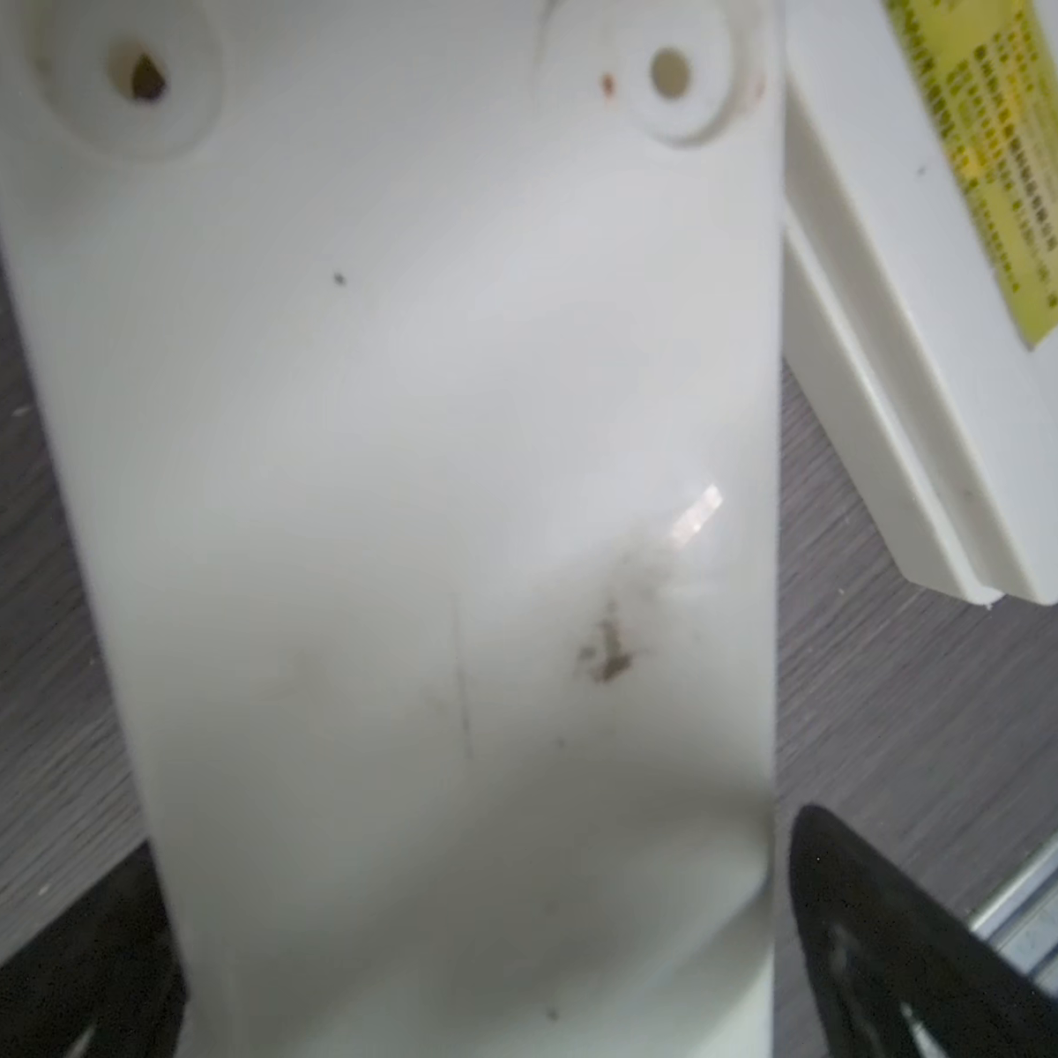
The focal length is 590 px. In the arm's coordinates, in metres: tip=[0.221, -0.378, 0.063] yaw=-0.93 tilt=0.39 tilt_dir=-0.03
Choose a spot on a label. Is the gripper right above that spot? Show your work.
Label: pixel (978, 53)
Going straight down, the gripper lands at: (439, 704)
Error right in the image ≈ 0.088 m
Error up in the image ≈ 0.121 m
Image right, in the arm's axes = (cos(yaw), sin(yaw)) = (cos(-0.93), sin(-0.93)) = (0.598, -0.802)
Image up, in the arm's axes = (-sin(yaw), cos(yaw)) = (0.802, 0.598)
Move = error right × image right + error up × image up = 0.088 × (0.598, -0.802) + 0.121 × (0.802, 0.598) = (0.150, 0.002) m
Goal = tip + move = (0.221, -0.378) + (0.150, 0.002) = (0.371, -0.376) m
Length of the move = √(0.150² + 0.002²) = 0.150 m
Lined up (within 0.02 m)? 0.150 ≥ 0.02, so no
